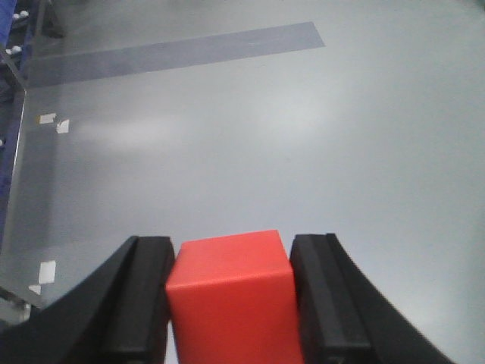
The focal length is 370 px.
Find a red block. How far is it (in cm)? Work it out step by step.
Position in the image: (231, 293)
Edges: (171, 311), (294, 296)
Size in pixels = sqrt((294 - 171)^2 + (311 - 296)^2) = 124 px
Real size: about 3.7 cm
Distance = focal length * real size / size in pixels = 370 * 3.7 / 124 = 11.0 cm
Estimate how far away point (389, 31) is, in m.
1.762
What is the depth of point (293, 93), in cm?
156.0
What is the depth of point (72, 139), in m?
1.457
